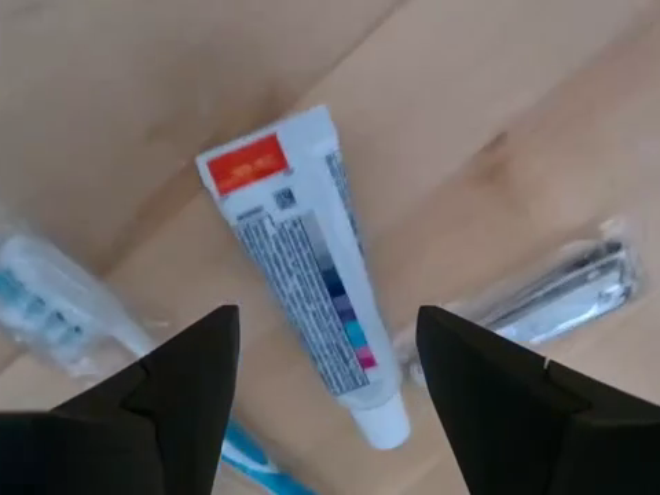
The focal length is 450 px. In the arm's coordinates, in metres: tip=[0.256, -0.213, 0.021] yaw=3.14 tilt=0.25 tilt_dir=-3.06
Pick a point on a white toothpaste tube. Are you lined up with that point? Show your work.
White toothpaste tube: at (308, 297)
Where the gripper would land: (314, 304)
Offset right in the image ~ -0.001 m
Offset up in the image ~ 0.001 m
Image right, in the arm's axes = (cos(yaw), sin(yaw)) = (cos(3.14), sin(3.14)) = (-1.000, 0.002)
Image up, in the arm's axes = (-sin(yaw), cos(yaw)) = (-0.002, -1.000)
Move = offset right * image right + offset up * image up = -0.001 * (-1.000, 0.002) + 0.001 * (-0.002, -1.000) = (0.001, -0.001) m
New position = tip + move = (0.256, -0.213) + (0.001, -0.001) = (0.257, -0.214) m
Distance to move = sqrt(0.001**2 + (-0.001)**2) = 0.001 m
Lined up (within 0.02 m)? 0.001 < 0.02, so yes
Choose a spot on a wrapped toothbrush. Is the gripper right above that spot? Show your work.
Wrapped toothbrush: at (28, 297)
Where the gripper would land: (314, 304)
Offset right in the image ~ -0.073 m
Offset up in the image ~ 0.007 m
Image right, in the arm's axes = (cos(yaw), sin(yaw)) = (cos(3.14), sin(3.14)) = (-1.000, 0.002)
Image up, in the arm's axes = (-sin(yaw), cos(yaw)) = (-0.002, -1.000)
Move = offset right * image right + offset up * image up = -0.073 * (-1.000, 0.002) + 0.007 * (-0.002, -1.000) = (0.073, -0.007) m
New position = tip + move = (0.256, -0.213) + (0.073, -0.007) = (0.329, -0.220) m
Distance to move = sqrt(0.073**2 + (-0.007)**2) = 0.073 m
Lined up (within 0.02 m)? 0.073 >= 0.02, so no
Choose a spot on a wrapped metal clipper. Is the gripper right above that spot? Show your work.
Wrapped metal clipper: at (563, 281)
Where the gripper would land: (314, 304)
Offset right in the image ~ 0.085 m
Offset up in the image ~ -0.003 m
Image right, in the arm's axes = (cos(yaw), sin(yaw)) = (cos(3.14), sin(3.14)) = (-1.000, 0.002)
Image up, in the arm's axes = (-sin(yaw), cos(yaw)) = (-0.002, -1.000)
Move = offset right * image right + offset up * image up = 0.085 * (-1.000, 0.002) + (-0.003) * (-0.002, -1.000) = (-0.085, 0.003) m
New position = tip + move = (0.256, -0.213) + (-0.085, 0.003) = (0.171, -0.210) m
Distance to move = sqrt((-0.085)**2 + 0.003**2) = 0.085 m
Lined up (within 0.02 m)? 0.085 >= 0.02, so no
